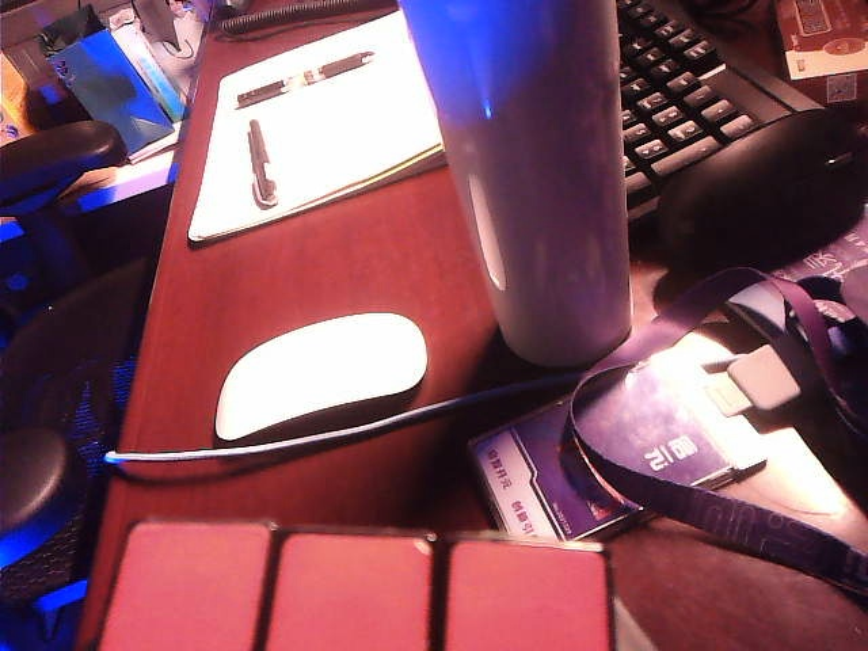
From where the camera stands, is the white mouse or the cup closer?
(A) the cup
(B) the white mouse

A

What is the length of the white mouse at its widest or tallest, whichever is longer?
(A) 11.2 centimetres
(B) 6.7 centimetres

A

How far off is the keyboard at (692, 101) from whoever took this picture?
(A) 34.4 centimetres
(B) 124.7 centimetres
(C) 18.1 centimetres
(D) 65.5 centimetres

A

